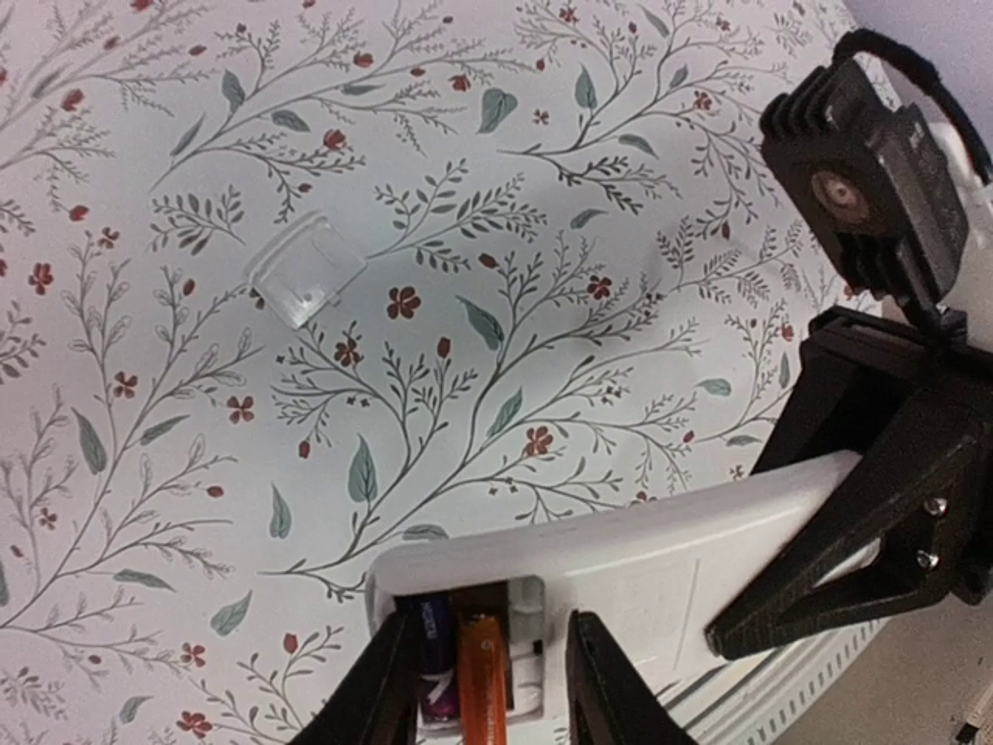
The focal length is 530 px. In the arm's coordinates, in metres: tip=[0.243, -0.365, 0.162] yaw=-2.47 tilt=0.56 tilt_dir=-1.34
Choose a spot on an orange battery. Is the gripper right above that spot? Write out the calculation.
Orange battery: at (481, 637)
Spot straight below the gripper: (491, 634)
Error right in the image: about -0.001 m
Error up in the image: about 0.000 m
Image right, in the arm's axes = (cos(yaw), sin(yaw)) = (cos(-2.47), sin(-2.47)) = (-0.783, -0.622)
Image up, in the arm's axes = (-sin(yaw), cos(yaw)) = (0.622, -0.783)
Move = error right * image right + error up * image up = -0.001 * (-0.783, -0.622) + 0.000 * (0.622, -0.783) = (0.001, 0.001) m
New position = tip + move = (0.243, -0.365) + (0.001, 0.001) = (0.244, -0.364) m
Length of the move = sqrt(0.001^2 + 0.001^2) = 0.001 m
Lined up (within 0.02 m)? 0.001 < 0.02, so yes
